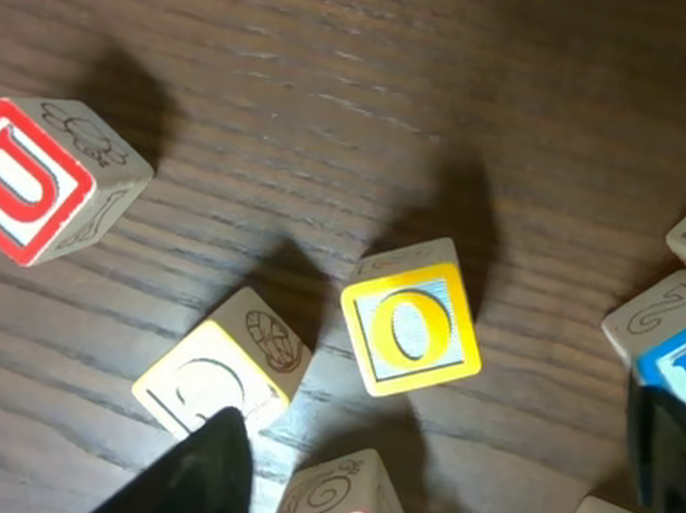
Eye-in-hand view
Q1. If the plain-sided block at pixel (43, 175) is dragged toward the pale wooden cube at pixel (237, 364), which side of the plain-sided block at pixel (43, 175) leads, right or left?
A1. Right

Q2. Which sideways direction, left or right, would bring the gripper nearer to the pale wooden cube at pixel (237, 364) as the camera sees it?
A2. Left

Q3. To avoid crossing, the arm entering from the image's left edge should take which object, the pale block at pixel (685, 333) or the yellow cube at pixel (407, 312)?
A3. The yellow cube

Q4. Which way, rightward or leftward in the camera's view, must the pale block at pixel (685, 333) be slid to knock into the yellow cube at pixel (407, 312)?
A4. Leftward

